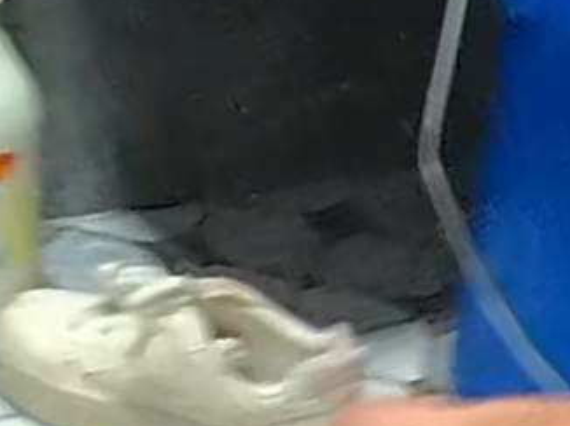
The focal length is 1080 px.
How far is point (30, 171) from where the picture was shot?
2.282 ft

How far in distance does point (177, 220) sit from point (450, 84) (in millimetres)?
466

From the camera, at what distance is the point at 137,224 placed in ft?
3.00

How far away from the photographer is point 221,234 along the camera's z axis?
0.91m

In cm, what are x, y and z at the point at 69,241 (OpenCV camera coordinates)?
(-18.1, 2.4, 89.5)

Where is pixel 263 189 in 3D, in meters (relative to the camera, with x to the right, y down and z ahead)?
(-0.020, -0.021, 0.979)

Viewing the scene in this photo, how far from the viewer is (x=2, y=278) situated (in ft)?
2.32

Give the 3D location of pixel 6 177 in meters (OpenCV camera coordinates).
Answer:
(-0.181, -0.023, 0.690)

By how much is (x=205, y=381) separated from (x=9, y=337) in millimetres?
141

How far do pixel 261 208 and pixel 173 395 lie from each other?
0.35m

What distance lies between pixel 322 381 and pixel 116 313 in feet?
0.45

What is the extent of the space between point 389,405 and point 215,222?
70.0 cm

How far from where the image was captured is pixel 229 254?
0.92 metres

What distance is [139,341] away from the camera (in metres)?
0.62

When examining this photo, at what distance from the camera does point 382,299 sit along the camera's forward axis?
0.86 metres

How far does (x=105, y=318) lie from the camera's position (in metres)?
0.65

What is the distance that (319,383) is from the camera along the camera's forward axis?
59.8cm
